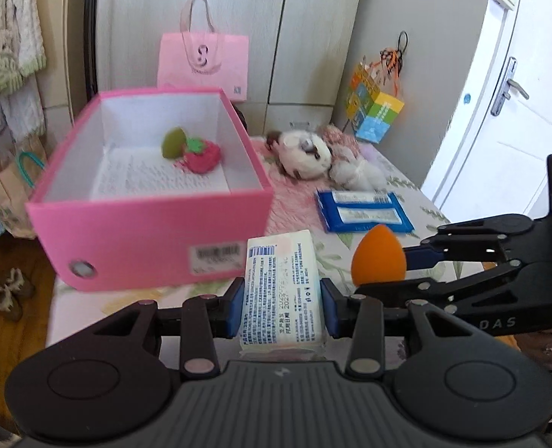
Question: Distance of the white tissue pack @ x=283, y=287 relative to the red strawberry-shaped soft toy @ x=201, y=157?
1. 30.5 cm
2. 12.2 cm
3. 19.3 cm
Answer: 1. 30.5 cm

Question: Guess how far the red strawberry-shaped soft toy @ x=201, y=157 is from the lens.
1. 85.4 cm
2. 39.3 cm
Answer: 2. 39.3 cm

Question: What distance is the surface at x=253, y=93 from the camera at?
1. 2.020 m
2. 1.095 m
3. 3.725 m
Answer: 2. 1.095 m

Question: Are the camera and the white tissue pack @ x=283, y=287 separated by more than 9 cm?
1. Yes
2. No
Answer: 1. Yes

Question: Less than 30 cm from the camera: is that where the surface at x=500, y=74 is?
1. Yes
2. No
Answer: 2. No

